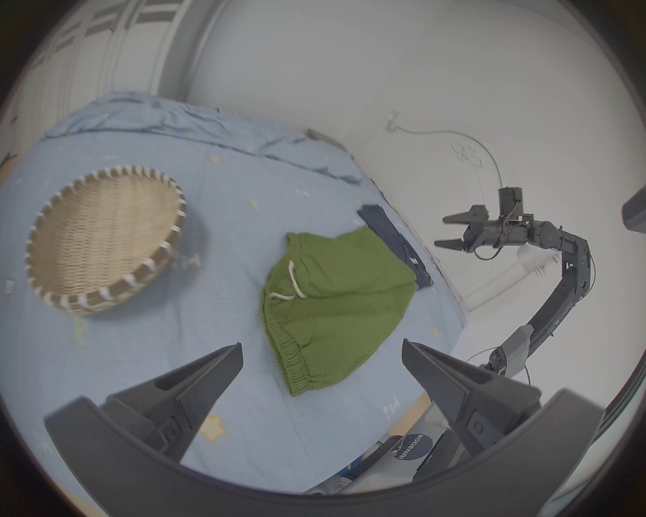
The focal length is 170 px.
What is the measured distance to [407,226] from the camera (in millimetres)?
1001

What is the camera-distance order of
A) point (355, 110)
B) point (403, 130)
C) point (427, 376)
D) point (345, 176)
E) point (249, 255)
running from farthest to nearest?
point (355, 110), point (403, 130), point (345, 176), point (249, 255), point (427, 376)

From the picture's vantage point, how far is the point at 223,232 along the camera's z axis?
312 mm

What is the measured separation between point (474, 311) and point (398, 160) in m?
1.054

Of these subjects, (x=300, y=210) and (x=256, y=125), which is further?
(x=256, y=125)

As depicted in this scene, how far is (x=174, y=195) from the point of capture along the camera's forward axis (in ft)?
0.697

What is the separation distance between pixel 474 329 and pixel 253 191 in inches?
41.38

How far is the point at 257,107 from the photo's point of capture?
3.765 ft

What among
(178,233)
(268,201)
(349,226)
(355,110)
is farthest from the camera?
(355,110)

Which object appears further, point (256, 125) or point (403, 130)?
point (403, 130)

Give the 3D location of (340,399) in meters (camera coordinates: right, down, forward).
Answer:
(0.028, 0.224, 0.232)

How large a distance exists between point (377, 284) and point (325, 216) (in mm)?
267

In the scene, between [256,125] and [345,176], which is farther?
[345,176]

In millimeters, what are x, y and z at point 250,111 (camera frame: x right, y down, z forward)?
(-622, -1264, 1148)

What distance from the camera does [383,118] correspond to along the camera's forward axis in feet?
3.876

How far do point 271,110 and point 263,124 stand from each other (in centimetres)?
86.3

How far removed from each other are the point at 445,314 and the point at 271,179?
32.02 inches

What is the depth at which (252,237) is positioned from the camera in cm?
34.3

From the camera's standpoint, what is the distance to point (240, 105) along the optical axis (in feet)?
3.548

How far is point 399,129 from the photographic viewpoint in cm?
103.9

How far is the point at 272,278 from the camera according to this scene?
265 mm

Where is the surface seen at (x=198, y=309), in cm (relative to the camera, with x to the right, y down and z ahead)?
(-17.8, 7.2, 21.0)

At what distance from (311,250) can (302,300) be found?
103 millimetres
